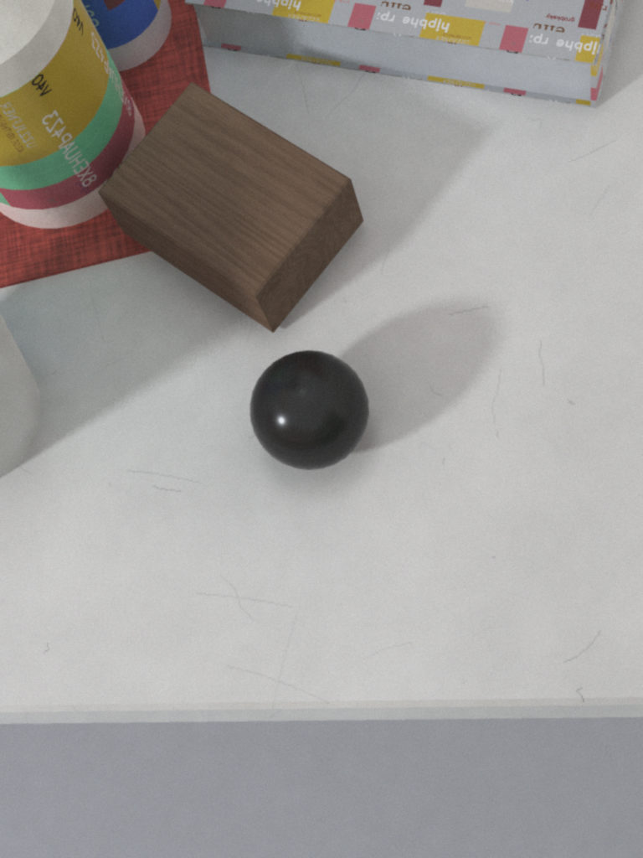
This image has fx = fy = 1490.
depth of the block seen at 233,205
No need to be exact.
51 cm
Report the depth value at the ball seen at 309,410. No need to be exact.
48 cm
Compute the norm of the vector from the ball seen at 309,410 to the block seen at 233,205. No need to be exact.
8 cm
